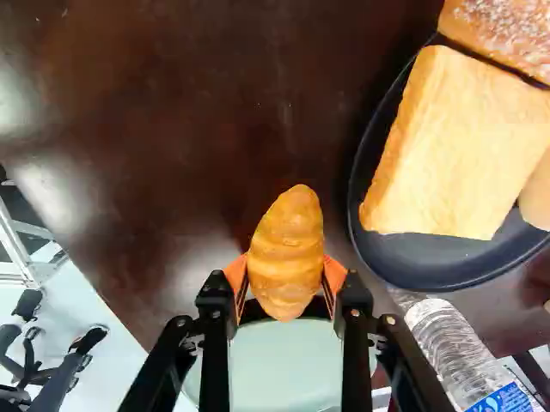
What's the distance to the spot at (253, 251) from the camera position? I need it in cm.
Its depth is about 16.3 centimetres.

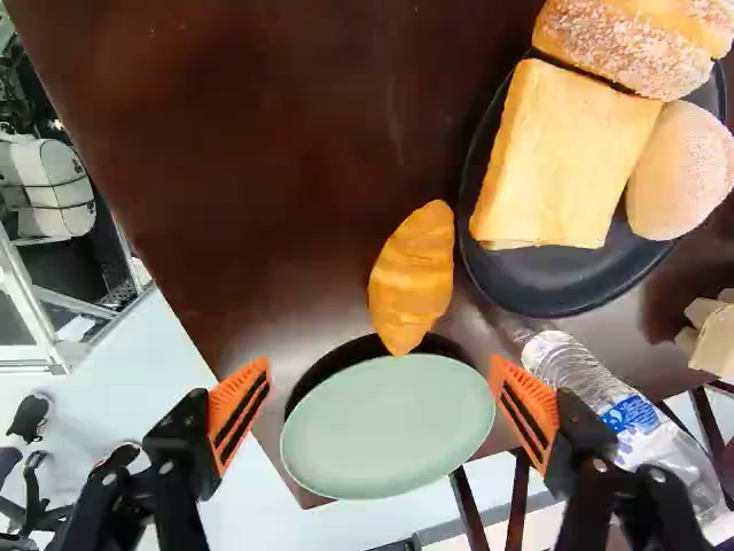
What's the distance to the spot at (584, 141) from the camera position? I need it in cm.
Its depth is about 18.0 centimetres.

